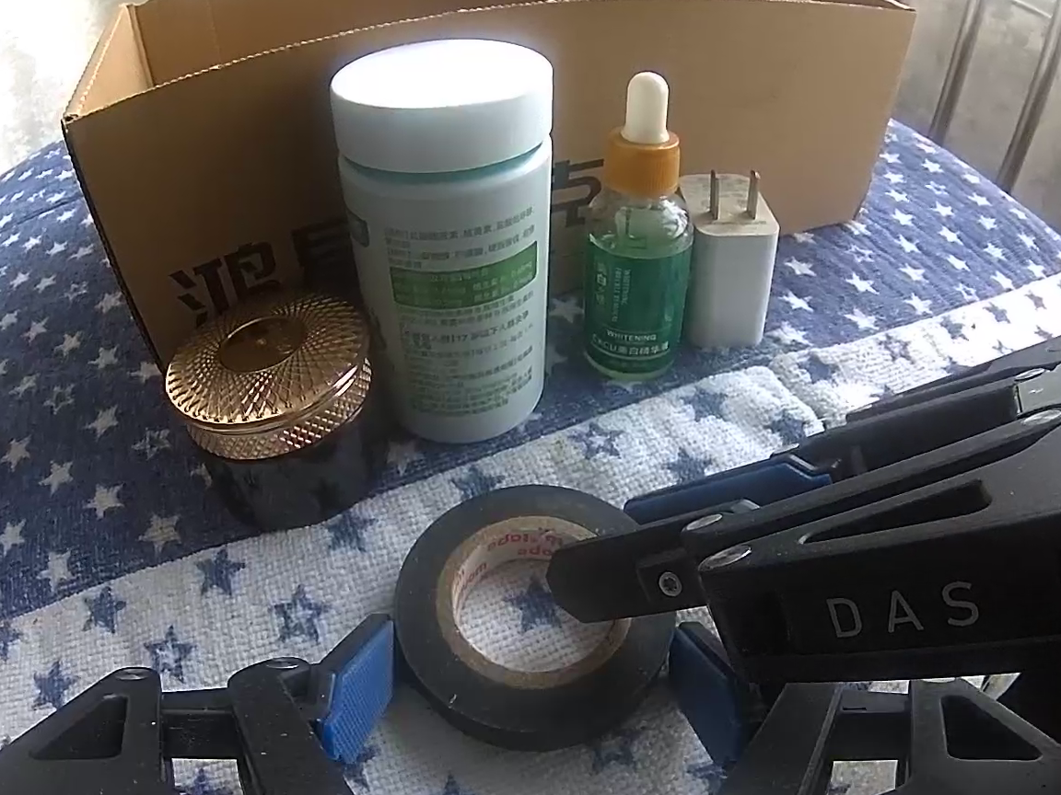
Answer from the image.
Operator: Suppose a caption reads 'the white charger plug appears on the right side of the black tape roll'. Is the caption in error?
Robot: no
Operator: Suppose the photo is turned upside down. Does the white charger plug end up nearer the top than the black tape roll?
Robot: no
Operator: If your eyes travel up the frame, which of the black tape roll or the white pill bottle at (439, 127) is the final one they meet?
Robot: the white pill bottle
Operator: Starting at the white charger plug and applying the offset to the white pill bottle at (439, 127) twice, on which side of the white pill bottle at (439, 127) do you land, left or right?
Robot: left
